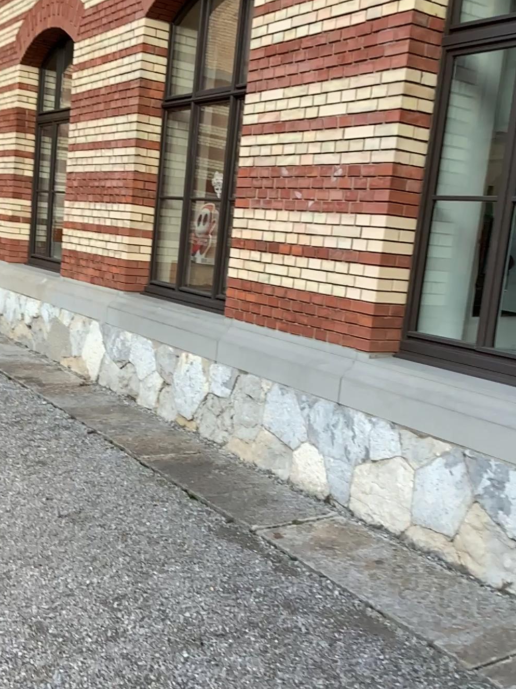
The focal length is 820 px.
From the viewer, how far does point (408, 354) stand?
4.62 metres

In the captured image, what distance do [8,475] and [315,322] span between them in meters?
2.03

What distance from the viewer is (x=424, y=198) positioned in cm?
468

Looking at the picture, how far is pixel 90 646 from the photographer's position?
2.98 meters

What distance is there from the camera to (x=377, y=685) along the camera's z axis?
2925 mm

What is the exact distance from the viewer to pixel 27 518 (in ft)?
13.7

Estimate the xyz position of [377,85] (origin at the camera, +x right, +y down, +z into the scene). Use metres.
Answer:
(0.68, -1.46, 4.69)

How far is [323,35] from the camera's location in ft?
16.0

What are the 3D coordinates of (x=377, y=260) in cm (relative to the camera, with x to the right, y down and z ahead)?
(68, -48, 473)

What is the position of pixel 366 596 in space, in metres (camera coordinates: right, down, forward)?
(0.47, 1.10, 3.62)

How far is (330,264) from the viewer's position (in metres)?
4.88

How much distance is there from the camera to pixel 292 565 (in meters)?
3.90

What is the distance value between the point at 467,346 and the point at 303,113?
5.58 ft

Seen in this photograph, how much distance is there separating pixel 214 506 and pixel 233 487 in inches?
13.4

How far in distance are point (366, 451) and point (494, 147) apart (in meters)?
1.74

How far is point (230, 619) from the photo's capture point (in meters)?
3.31
